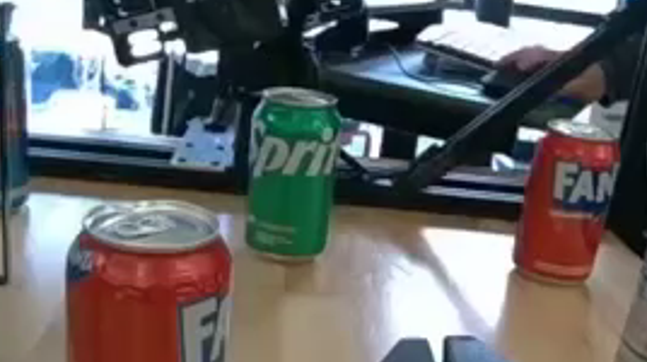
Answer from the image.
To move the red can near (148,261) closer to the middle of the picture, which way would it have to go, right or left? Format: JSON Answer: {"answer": "right"}
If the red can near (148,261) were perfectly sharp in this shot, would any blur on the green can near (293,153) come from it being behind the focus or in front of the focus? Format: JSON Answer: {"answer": "behind the focus"}
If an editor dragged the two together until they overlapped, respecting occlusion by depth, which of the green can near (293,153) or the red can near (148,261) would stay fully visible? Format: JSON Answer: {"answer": "the red can"}
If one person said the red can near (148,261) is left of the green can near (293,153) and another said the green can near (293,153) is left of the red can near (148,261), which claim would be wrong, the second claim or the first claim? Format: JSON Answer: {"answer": "the second claim"}
